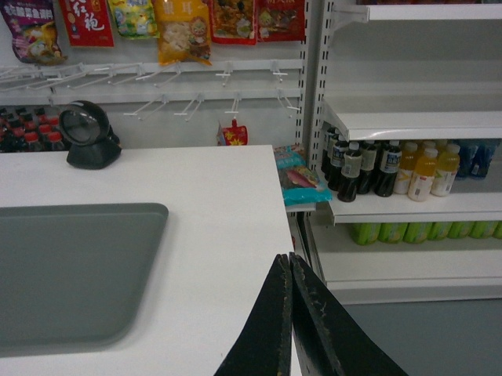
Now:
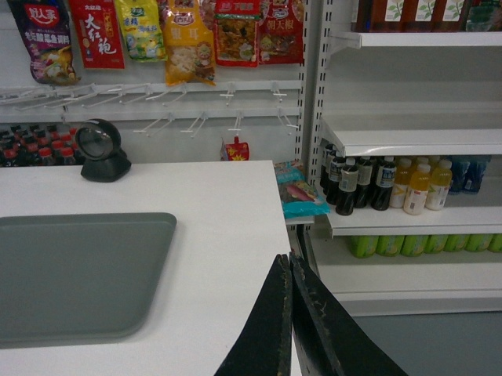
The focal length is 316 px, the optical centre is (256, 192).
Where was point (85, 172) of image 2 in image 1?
[71, 159]
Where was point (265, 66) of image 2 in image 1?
[264, 43]
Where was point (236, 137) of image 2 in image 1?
[234, 120]
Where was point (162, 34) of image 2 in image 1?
[153, 9]
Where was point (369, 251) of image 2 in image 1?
[371, 238]
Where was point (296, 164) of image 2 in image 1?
[296, 148]
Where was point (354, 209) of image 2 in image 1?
[357, 195]
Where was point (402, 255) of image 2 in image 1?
[405, 242]
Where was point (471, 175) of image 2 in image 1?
[479, 160]
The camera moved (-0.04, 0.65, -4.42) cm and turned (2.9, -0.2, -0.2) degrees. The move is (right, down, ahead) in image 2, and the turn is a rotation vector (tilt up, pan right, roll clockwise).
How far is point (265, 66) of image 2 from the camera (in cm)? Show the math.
Match in image 1: (264, 43)
Lens distortion: small
Corrected for the turn = (264, 43) rotated by (-2.9, 0.2, 0.2) degrees = (265, 62)
Shift in y = 62 - 66 = -4 px, too small to triangulate
Depth by eye ≈ 108.6 cm
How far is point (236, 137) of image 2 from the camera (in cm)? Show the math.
Match in image 1: (234, 120)
Lens distortion: small
Corrected for the turn = (234, 120) rotated by (-2.9, 0.2, 0.2) degrees = (236, 137)
Shift in x = 236 - 236 = 0 px, too small to triangulate
Depth by eye ≈ 117.2 cm
